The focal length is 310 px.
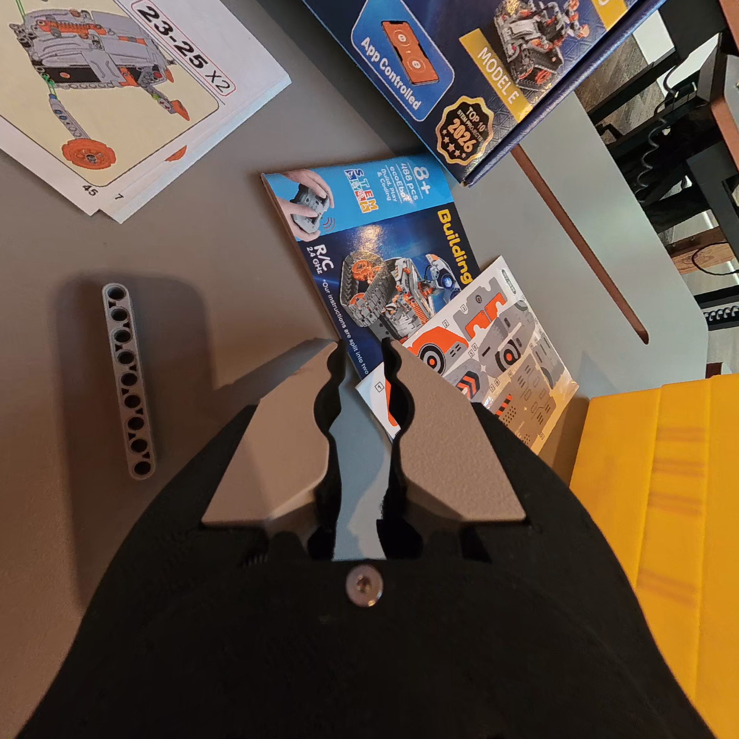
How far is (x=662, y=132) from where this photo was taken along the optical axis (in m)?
1.237

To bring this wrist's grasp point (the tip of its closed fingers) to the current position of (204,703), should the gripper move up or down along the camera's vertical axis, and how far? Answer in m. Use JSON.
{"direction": "down", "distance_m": 0.055}

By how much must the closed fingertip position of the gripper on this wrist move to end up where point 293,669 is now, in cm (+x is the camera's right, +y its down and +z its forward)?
(-0.9, 5.4, -11.1)

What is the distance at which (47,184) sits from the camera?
0.374ft

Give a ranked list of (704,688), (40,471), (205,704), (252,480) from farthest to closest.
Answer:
(704,688) → (40,471) → (252,480) → (205,704)

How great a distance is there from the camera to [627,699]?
39 millimetres

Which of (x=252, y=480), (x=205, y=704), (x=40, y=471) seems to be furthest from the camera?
(x=40, y=471)

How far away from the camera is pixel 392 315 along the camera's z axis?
0.179 metres

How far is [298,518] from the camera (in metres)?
0.068

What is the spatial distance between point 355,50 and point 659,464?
0.992 feet

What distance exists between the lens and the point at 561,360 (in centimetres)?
26.0

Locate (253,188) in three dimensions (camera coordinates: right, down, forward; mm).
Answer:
(-57, -89, 152)

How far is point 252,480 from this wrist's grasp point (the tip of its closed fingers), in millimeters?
94

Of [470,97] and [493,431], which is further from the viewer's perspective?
[470,97]

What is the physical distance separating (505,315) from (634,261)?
26.4 cm

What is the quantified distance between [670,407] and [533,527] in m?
0.234

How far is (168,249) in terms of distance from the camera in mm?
130

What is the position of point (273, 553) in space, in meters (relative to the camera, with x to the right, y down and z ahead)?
(-0.018, 0.034, 0.058)

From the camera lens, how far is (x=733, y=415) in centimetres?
18.5

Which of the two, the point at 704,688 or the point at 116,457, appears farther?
the point at 704,688

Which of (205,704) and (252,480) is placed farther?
(252,480)

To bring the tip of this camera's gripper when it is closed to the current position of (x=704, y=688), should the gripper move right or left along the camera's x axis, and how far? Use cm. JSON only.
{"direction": "right", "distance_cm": 14.9}

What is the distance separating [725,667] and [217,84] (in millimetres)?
352

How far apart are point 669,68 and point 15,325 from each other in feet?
6.253

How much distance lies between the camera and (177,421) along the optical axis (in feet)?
0.406

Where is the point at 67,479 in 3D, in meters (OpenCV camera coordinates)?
(-0.103, 0.037, 0.106)

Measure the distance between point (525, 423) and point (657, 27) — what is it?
454.0 cm
